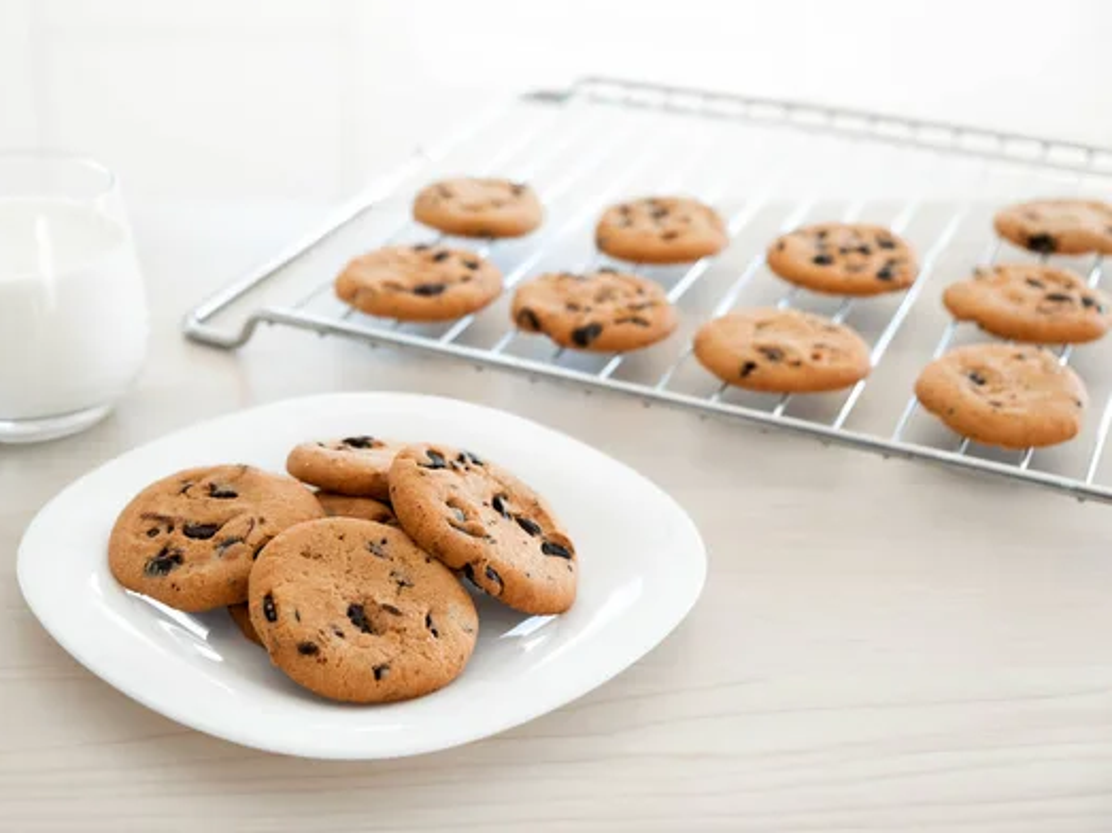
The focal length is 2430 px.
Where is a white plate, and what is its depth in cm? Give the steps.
Pixel: (509, 642)
Edges: (30, 598), (700, 572)
Size in the image = √((700 - 30)² + (598 - 572)²) = 671 px
Physical size ≈ 20.1 cm
Depth = focal length × physical size / size in the image = 2430 × 20.1 / 671 = 72.8 cm
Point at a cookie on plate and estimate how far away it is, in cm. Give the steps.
Pixel: (360, 613)
Edges: (251, 574), (473, 651)
Size in the image = √((473 - 251)² + (651 - 574)²) = 235 px
Physical size ≈ 6.7 cm
Depth = focal length × physical size / size in the image = 2430 × 6.7 / 235 = 69.3 cm
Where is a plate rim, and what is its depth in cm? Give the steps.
Pixel: (349, 749)
Edges: (24, 596), (700, 589)
Size in the image = √((700 - 24)² + (596 - 589)²) = 676 px
Physical size ≈ 19.2 cm
Depth = focal length × physical size / size in the image = 2430 × 19.2 / 676 = 69.0 cm
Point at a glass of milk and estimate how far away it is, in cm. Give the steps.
Pixel: (20, 294)
Edges: (5, 154), (35, 438)
Size in the image = √((35 - 5)² + (438 - 154)²) = 286 px
Physical size ≈ 9.7 cm
Depth = focal length × physical size / size in the image = 2430 × 9.7 / 286 = 82.4 cm
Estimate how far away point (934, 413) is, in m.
0.85
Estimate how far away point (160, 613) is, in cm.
72.9
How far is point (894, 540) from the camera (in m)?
0.80
